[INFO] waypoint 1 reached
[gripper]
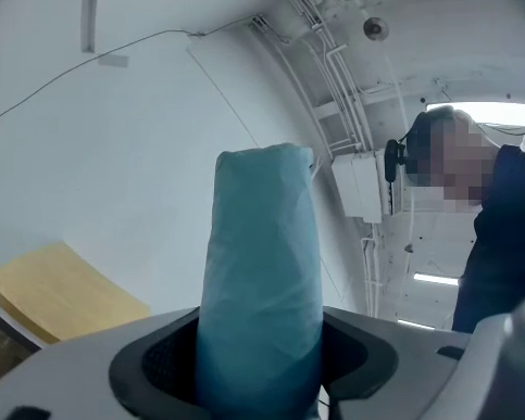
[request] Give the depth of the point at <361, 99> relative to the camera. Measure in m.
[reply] 1.45 meters.
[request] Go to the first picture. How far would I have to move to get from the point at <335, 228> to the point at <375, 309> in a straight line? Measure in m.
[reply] 3.44 meters.
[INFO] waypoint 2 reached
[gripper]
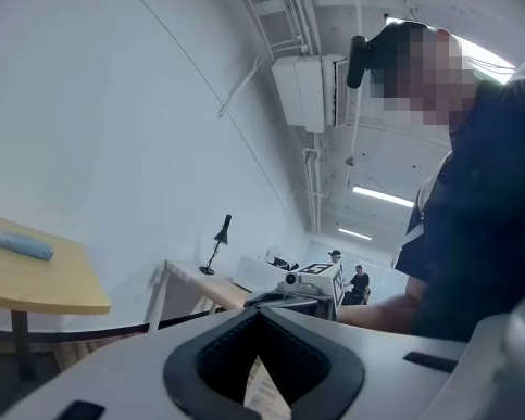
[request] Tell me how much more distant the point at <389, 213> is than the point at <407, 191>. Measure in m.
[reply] 1.13 meters.
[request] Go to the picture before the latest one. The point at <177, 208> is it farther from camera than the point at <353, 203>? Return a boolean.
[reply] False
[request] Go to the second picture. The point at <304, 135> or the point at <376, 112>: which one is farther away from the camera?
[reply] The point at <304, 135>.
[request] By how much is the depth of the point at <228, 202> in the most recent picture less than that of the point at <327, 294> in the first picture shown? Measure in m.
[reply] 0.61 meters.
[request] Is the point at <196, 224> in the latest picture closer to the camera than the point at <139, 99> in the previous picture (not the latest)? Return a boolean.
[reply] False
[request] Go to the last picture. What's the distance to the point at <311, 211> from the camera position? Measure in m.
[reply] 4.71 meters.
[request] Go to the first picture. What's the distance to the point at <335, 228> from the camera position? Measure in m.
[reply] 2.49 meters.
